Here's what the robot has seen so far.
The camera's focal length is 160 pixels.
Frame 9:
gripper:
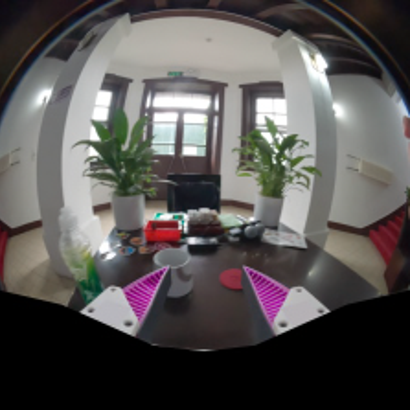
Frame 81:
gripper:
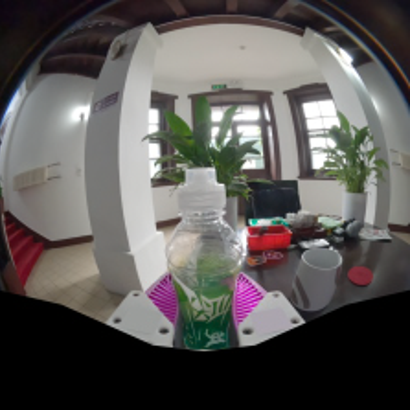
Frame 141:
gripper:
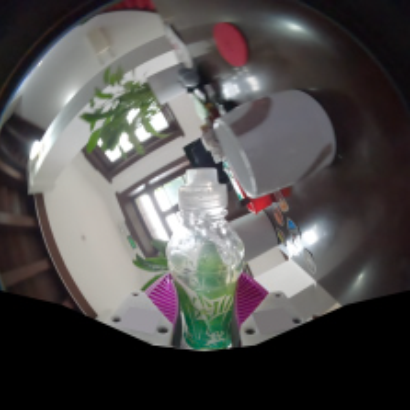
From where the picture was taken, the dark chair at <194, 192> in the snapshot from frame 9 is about 1228 mm away.
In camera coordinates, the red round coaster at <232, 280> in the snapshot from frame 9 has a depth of 420 mm.
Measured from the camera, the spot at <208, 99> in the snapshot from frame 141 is 432 mm away.
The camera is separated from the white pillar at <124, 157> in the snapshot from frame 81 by 1053 mm.
